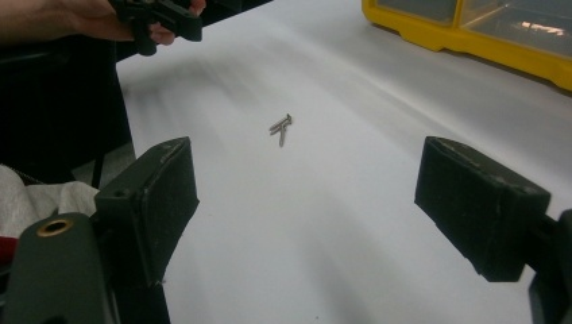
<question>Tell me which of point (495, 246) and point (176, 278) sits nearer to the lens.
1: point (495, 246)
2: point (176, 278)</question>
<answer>1</answer>
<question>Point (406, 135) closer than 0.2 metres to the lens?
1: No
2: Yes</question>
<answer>1</answer>
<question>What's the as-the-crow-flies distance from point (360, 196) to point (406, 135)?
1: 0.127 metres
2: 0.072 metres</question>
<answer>2</answer>
